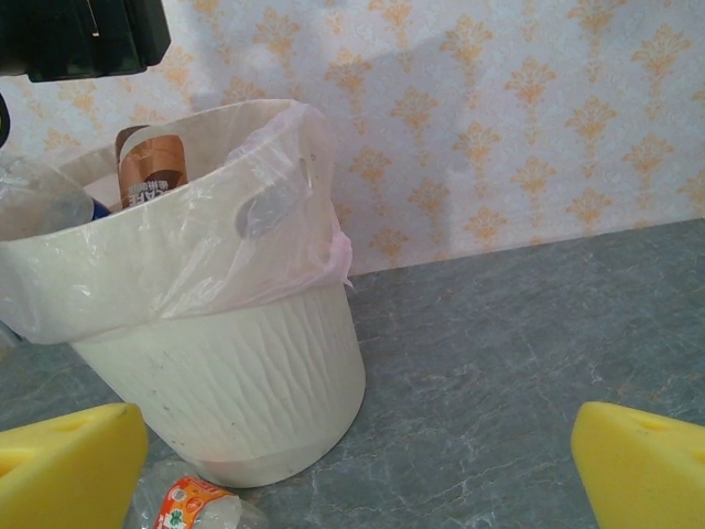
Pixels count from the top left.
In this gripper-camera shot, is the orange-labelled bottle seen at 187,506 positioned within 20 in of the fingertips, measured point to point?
Yes.
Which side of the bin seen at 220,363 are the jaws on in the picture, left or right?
Right.
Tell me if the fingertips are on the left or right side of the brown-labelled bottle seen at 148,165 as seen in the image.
Right.
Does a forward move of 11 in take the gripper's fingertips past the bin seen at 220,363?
Yes.
